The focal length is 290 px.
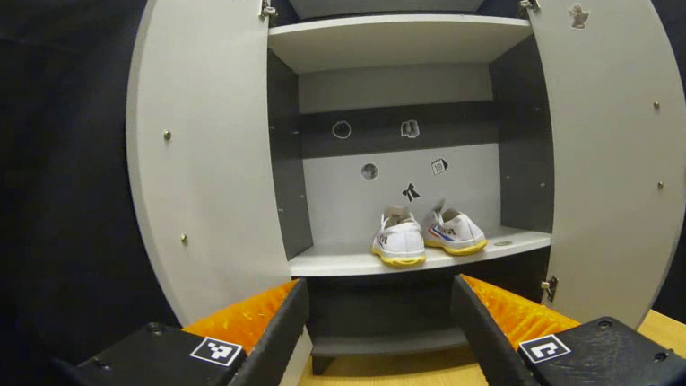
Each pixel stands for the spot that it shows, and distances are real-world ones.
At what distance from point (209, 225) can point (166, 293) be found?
0.092 metres

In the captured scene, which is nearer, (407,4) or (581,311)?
(581,311)

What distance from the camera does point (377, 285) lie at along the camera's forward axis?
0.722m

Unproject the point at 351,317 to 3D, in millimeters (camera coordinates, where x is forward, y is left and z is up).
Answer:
(698, -9, -375)

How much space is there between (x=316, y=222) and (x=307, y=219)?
0.029 meters

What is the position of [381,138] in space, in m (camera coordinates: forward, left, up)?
(0.654, -0.089, 0.144)

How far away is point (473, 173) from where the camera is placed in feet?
2.142

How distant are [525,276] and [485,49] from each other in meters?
0.578

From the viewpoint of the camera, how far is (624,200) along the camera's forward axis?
0.231 m

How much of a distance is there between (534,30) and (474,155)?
1.233 feet

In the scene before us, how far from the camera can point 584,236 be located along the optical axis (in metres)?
0.323

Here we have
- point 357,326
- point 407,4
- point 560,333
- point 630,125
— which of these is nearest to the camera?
point 560,333

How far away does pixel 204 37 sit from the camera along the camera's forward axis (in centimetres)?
22.4

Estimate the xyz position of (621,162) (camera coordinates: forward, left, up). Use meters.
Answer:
(0.228, -0.343, 0.028)

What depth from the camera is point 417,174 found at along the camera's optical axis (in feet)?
2.176

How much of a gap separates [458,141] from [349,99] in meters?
0.290

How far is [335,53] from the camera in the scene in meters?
0.511

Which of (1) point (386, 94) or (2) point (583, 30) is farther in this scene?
(1) point (386, 94)

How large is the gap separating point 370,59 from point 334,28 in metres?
0.188

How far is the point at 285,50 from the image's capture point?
0.474m

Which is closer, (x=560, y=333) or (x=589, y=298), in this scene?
(x=560, y=333)

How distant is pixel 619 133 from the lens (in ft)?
0.732

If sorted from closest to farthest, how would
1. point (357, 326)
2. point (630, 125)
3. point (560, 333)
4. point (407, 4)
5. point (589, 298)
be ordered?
point (560, 333), point (630, 125), point (589, 298), point (407, 4), point (357, 326)
